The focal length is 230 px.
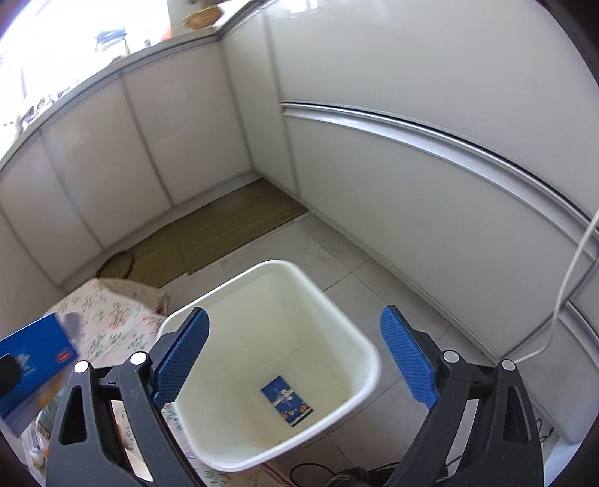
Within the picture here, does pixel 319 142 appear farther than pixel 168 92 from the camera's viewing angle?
No

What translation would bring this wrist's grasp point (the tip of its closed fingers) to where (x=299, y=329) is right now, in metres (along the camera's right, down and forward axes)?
(0.007, 0.114, 0.281)

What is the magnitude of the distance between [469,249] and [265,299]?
1.077ft

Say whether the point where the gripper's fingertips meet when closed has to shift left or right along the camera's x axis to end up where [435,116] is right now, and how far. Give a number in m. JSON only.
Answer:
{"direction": "right", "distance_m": 0.187}

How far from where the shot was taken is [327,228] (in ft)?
2.496

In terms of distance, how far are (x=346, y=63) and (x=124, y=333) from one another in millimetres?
575

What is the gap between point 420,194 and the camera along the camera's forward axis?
329 mm

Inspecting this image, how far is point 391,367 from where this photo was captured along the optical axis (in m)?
0.412

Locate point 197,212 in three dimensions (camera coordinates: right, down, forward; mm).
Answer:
(-443, -158, 973)

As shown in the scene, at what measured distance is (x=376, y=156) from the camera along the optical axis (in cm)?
37.3

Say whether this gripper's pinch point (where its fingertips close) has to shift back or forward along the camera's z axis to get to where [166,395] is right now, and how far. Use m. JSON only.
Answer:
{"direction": "back", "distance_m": 0.069}

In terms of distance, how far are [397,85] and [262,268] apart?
336mm

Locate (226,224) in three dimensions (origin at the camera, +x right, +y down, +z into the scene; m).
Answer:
(-0.267, -0.092, 0.868)

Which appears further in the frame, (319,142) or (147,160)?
(147,160)

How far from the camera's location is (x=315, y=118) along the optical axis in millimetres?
455

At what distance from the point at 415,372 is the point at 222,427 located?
0.299 metres

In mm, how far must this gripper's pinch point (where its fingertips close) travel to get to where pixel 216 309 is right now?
217

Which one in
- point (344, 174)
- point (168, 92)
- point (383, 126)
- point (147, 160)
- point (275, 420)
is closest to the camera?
point (383, 126)

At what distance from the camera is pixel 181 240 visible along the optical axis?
85.0cm

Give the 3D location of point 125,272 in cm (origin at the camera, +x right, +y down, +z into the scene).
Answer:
(-70.6, 10.4, 76.8)

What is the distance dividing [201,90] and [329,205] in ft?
2.200

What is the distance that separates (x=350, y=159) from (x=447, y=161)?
22.3 centimetres

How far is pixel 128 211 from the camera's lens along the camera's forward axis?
30.78 inches

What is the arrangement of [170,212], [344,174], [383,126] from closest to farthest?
[383,126] < [344,174] < [170,212]

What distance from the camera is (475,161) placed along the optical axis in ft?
0.697

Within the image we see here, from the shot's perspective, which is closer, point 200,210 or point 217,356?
point 217,356

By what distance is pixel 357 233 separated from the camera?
565 mm
